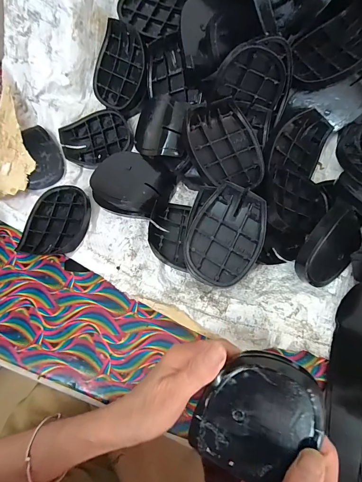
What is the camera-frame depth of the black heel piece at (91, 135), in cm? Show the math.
Edges: (63, 154), (129, 124)
Physical span across the view ≈ 12.2 cm
Apparent span = √((129 - 63)² + (154 - 124)²) = 72 px
Focal length ≈ 280 px
Depth = focal length · physical span / apparent span = 280 · 12.2 / 72 = 47.4 cm
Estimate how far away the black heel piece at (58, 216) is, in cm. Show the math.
Edges: (17, 251), (84, 192)
Physical span across the view ≈ 13.6 cm
Apparent span = √((84 - 17)² + (251 - 192)²) = 89 px
Depth = focal length · physical span / apparent span = 280 · 13.6 / 89 = 42.8 cm
